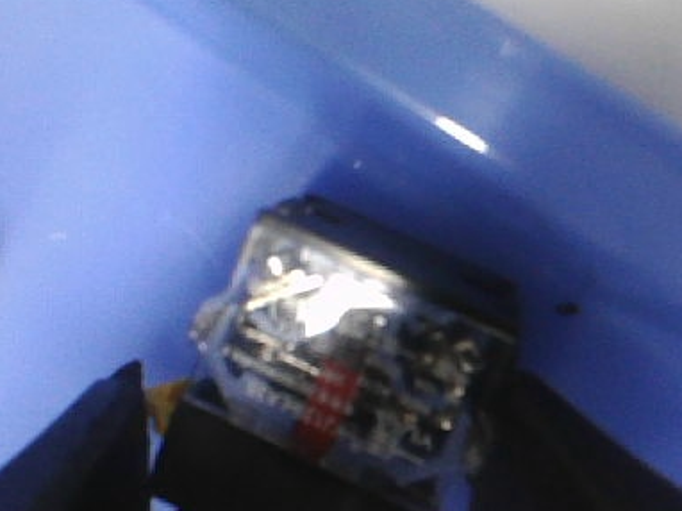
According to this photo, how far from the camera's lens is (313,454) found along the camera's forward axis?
104 mm

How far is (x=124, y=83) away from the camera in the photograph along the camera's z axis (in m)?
0.134

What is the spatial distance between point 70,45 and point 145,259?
3.5 centimetres

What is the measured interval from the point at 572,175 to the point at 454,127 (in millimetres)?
14

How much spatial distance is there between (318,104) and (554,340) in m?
0.048

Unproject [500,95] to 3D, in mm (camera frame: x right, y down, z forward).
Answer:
(18, -18, 98)

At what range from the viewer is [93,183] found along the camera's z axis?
0.137 metres

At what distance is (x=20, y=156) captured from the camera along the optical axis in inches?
5.45

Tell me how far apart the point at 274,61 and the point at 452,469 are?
0.192 ft

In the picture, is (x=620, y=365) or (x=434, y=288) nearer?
(x=434, y=288)

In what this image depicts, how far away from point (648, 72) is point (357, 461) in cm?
6.7

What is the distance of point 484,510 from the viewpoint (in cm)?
11.2

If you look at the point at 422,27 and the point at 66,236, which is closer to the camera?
the point at 422,27

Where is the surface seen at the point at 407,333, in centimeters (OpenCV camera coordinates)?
(0.8, 0.9, 10.3)

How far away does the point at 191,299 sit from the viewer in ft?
0.451

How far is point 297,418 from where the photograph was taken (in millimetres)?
105

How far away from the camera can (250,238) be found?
0.106 m

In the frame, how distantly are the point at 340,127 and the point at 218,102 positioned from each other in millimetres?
20

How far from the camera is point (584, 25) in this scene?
0.405 ft

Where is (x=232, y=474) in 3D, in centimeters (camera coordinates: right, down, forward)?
(-1.3, 2.6, 10.5)
